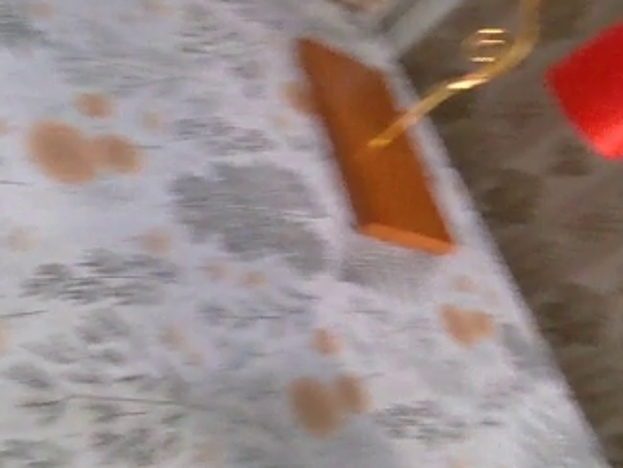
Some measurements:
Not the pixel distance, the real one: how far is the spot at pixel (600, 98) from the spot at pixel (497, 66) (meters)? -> My estimate is 0.119 m.
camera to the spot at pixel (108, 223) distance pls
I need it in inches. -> 17.1 in.
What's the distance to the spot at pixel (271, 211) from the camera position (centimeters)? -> That's 55.1 cm.
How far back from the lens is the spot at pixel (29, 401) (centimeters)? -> The camera is 33.7 cm from the spot at pixel (29, 401).
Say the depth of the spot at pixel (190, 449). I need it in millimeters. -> I'd say 387 mm.
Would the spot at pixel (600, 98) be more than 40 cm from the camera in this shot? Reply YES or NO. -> YES
